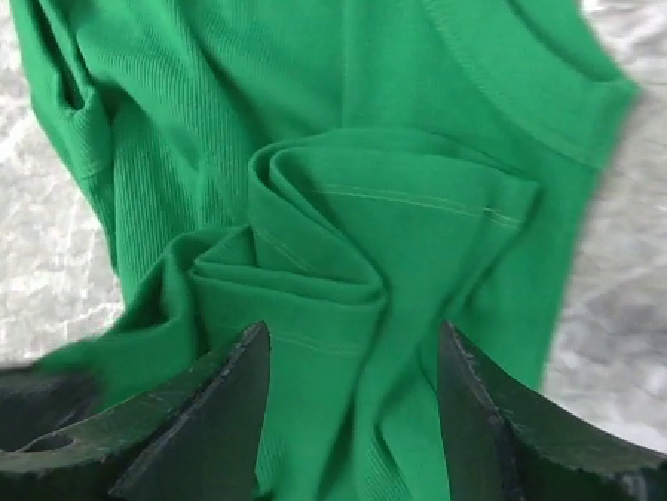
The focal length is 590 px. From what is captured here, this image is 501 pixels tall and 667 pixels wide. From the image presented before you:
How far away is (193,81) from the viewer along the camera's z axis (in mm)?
223

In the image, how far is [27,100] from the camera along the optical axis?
30.0 cm

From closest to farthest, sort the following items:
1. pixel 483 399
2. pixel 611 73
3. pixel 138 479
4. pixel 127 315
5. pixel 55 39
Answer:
1. pixel 138 479
2. pixel 483 399
3. pixel 611 73
4. pixel 127 315
5. pixel 55 39

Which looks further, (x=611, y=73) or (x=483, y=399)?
(x=611, y=73)

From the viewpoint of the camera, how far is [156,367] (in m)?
0.196

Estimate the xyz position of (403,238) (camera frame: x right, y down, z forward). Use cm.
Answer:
(2.3, -0.4, 19.3)

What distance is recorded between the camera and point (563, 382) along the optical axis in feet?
0.665

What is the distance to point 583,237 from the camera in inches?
7.61

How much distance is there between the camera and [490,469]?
0.248 ft

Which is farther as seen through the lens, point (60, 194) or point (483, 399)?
point (60, 194)

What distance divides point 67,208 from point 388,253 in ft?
0.605

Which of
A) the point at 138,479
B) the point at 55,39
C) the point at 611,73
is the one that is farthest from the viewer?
the point at 55,39

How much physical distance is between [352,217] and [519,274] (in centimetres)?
6.1

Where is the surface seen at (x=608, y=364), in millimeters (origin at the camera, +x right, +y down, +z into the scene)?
(95, 40, 195)

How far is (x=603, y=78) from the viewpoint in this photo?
178mm

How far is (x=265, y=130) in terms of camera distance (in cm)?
22.7

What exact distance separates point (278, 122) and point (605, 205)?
121 millimetres

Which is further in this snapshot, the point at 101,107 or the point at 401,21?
the point at 101,107

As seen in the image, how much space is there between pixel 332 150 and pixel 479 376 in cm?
12.2

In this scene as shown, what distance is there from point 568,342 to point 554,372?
0.040 ft

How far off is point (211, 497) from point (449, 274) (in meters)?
0.118

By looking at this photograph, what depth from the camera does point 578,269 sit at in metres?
0.195

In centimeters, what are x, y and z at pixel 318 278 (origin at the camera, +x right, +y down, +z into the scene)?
(-0.5, 1.0, 19.5)
